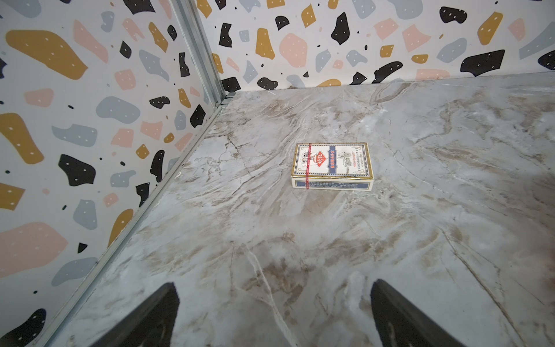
### For a two-finger grasp, how wide is the storage box at <328, 165>? (in inches) Use a full sentence.
To grasp the storage box at <328, 165>, the gripper must open about 2.3 inches.

### What distance is the storage box at <328, 165> from the camera at? (in inches) Use a full sentence.
Seen from the camera, the storage box at <328, 165> lies at a depth of 8.8 inches.

